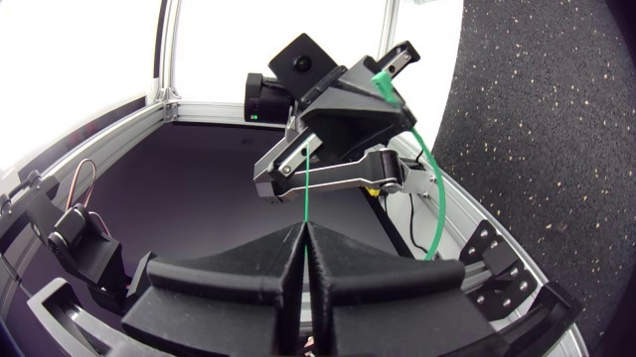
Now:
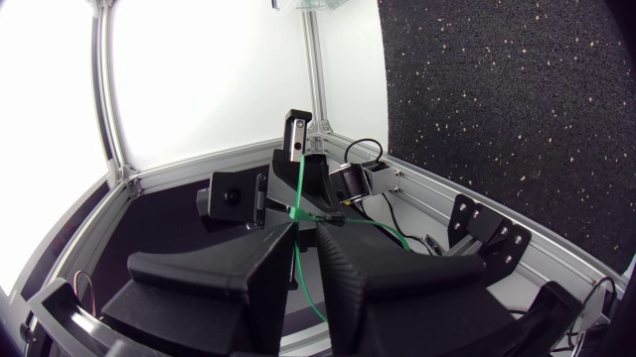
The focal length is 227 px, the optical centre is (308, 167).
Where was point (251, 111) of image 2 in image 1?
hidden
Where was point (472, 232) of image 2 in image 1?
[486, 260]
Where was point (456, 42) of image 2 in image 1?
[527, 71]
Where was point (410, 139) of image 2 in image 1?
[456, 150]
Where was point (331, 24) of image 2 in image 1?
[411, 17]
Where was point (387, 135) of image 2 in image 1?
[434, 139]
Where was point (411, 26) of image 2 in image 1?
[489, 42]
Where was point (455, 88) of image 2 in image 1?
[514, 115]
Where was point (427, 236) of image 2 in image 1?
[437, 252]
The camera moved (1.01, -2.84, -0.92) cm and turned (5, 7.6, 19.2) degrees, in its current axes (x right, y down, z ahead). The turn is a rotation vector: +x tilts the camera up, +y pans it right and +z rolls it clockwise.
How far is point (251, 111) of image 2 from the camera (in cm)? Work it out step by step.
Match in image 1: hidden, so can't triangulate
Estimated depth ≈ 74.9 cm
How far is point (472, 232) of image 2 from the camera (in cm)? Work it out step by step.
Match in image 1: (486, 260)
Lens distortion: too large to triangulate
Estimated depth ≈ 25.1 cm
